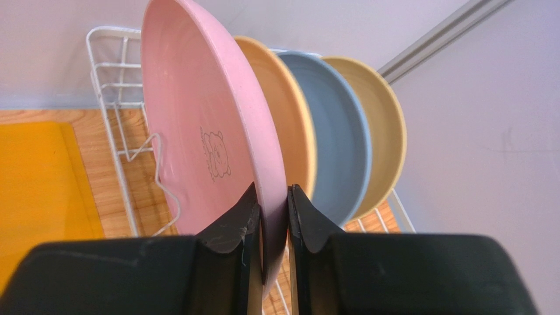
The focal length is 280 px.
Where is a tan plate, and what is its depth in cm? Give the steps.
Location: (374, 92)
Opposite edges: (357, 60), (384, 199)
Size in pixels = sqrt((384 - 357)^2 + (199 - 60)^2) = 142 px
Physical size: about 14.9 cm
Depth = focal length * physical size / size in pixels = 280 * 14.9 / 142 = 29.4 cm
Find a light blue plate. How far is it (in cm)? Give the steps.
Location: (335, 107)
Opposite edges: (315, 57), (352, 215)
Size in pixels = sqrt((352 - 315)^2 + (215 - 57)^2) = 162 px
Physical size: about 14.7 cm
Depth = focal length * physical size / size in pixels = 280 * 14.7 / 162 = 25.4 cm
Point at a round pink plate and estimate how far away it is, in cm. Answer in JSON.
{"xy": [207, 107], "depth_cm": 17.8}
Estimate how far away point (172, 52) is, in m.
0.182
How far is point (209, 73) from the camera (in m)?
0.161
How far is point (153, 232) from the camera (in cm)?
28.9
